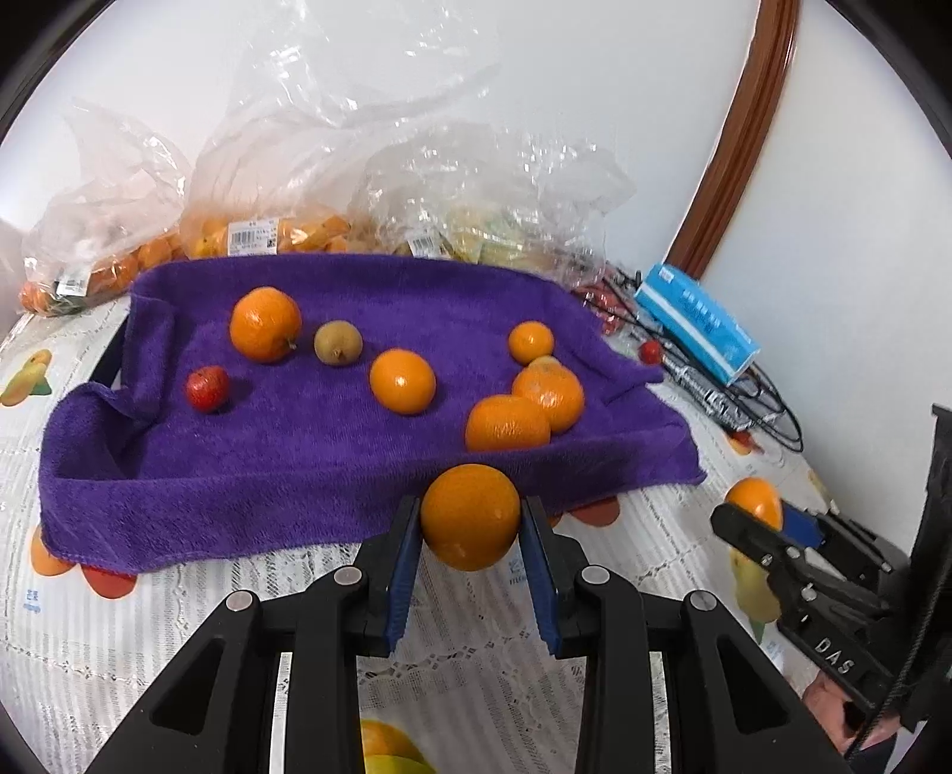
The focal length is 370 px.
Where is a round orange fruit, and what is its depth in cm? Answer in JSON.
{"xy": [470, 506], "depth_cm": 10.4}
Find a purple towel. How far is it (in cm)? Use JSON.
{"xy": [285, 436], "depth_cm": 16.1}
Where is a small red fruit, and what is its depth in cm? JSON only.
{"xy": [206, 385], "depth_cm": 14.4}
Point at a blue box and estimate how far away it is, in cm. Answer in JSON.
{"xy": [669, 294], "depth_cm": 35.6}
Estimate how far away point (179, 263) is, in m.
0.192
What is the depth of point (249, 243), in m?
0.263
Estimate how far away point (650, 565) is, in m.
0.165
